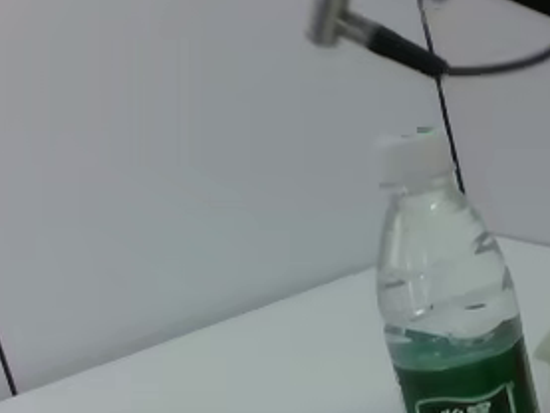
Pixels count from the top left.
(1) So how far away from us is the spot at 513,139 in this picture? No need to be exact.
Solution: roughly 96 cm
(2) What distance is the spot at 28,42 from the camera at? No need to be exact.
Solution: roughly 91 cm
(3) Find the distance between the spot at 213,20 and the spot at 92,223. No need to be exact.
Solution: roughly 19 cm
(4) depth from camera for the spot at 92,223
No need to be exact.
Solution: roughly 94 cm
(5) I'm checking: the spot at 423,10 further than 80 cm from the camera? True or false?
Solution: true
